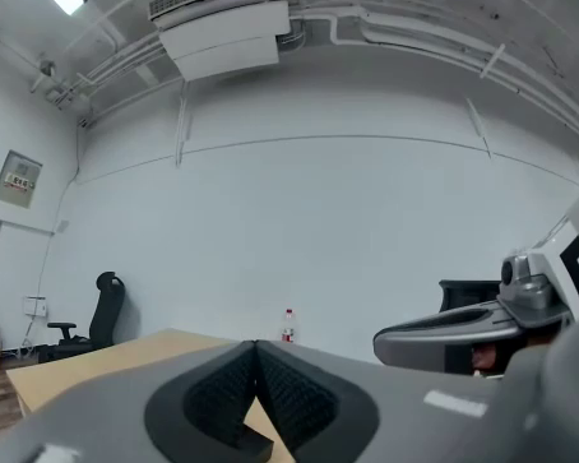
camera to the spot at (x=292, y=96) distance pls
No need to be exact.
Approximately 1.6 m.
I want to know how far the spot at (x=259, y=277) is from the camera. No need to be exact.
Approximately 1.2 m.
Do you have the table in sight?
Yes.
